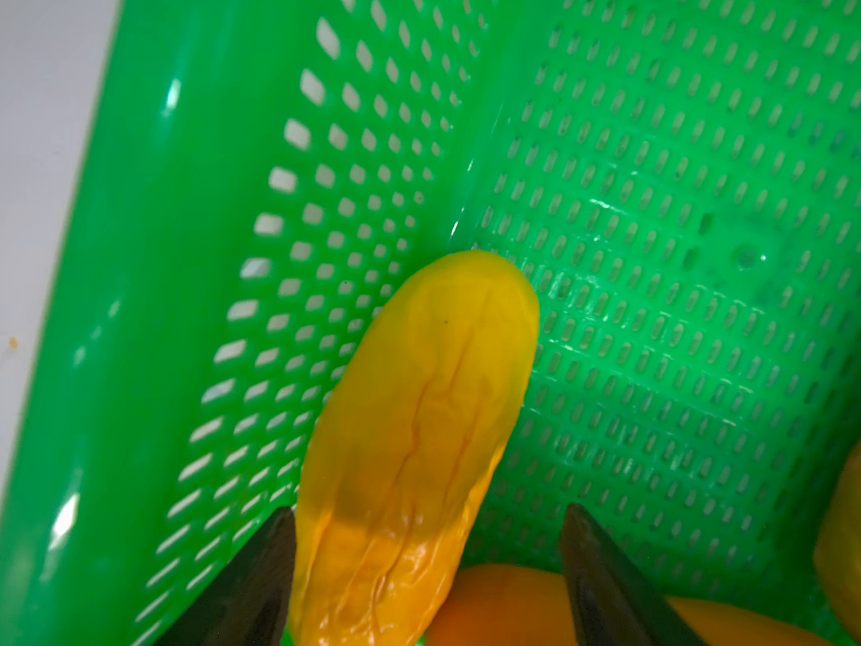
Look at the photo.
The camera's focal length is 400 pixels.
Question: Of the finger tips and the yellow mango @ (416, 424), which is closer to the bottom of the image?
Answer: The finger tips

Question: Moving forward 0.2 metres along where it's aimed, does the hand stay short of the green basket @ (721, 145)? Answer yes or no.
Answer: No

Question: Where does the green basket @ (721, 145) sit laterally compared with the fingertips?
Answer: Right: 0.10 metres

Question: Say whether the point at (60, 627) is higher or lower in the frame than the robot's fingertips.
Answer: Lower

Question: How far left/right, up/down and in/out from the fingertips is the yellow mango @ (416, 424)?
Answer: Left: 0.00 metres, up: 0.02 metres, forward: 0.01 metres

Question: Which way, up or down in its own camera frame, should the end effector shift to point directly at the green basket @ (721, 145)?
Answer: Up

